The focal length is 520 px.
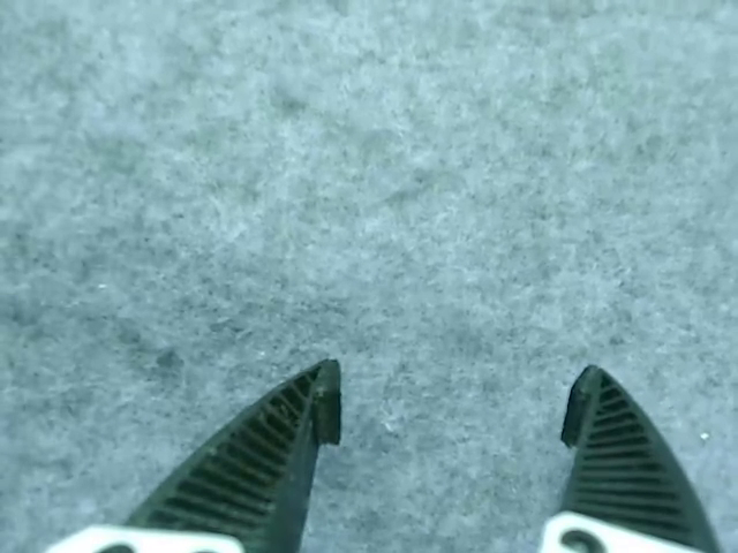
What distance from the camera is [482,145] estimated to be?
0.463ft

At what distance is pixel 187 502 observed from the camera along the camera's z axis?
84 millimetres

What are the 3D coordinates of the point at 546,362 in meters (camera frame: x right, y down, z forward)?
(0.043, 0.023, 0.138)

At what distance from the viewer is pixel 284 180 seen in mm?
136

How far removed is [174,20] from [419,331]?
10.5cm

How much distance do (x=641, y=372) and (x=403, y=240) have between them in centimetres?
7.3

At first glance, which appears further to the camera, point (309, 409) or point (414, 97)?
point (414, 97)

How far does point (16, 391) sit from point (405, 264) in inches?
4.01

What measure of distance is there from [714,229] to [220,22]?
0.145 m

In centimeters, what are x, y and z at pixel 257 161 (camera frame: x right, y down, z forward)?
(-3.2, -3.0, 13.6)

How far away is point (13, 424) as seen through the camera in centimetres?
12.8

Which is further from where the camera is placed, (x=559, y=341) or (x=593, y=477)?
(x=559, y=341)

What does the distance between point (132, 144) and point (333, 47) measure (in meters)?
0.059

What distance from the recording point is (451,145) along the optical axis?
141 millimetres

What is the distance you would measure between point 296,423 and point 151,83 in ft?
0.317

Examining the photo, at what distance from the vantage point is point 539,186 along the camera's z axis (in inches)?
5.57

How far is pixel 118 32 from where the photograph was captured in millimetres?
137

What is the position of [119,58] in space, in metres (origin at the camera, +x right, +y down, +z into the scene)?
(-0.069, -0.057, 0.136)

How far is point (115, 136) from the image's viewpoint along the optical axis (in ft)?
0.441

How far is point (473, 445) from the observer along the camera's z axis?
0.135 m
